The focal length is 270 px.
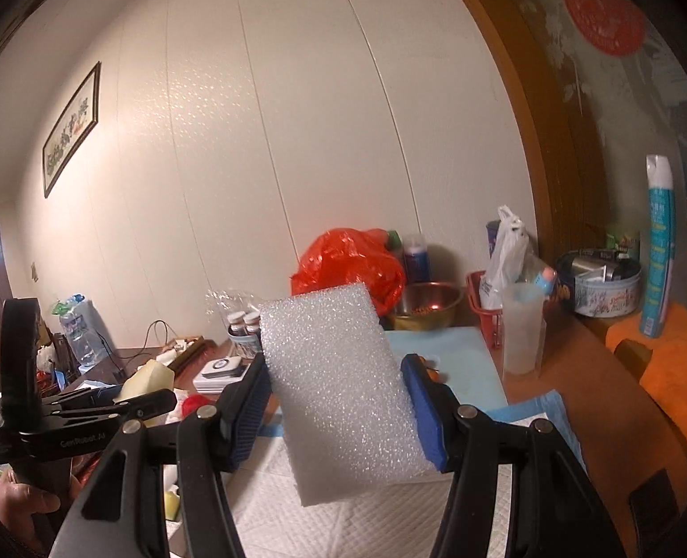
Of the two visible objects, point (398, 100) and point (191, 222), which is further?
point (191, 222)

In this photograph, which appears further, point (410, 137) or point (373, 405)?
point (410, 137)

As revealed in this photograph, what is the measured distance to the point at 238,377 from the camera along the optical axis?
52.1cm

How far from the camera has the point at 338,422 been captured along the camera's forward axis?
10.4 centimetres

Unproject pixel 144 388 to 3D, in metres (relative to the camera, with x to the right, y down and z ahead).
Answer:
(-0.162, 0.088, 0.166)

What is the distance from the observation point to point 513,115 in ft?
1.993

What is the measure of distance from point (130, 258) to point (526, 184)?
1648 mm

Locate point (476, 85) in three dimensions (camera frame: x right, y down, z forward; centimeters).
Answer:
(40.4, -59.0, 60.4)

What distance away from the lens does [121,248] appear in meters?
1.031

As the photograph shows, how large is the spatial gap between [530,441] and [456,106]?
85.6cm

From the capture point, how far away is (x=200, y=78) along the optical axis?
730 mm

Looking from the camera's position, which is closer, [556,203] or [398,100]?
[556,203]

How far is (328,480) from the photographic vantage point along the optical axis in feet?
0.316

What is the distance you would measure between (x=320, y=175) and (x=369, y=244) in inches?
12.42

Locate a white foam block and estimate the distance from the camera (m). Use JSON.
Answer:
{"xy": [340, 395], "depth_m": 0.110}

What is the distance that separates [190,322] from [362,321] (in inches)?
45.60

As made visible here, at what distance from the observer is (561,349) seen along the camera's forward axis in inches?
15.09

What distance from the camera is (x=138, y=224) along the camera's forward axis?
3.173 ft
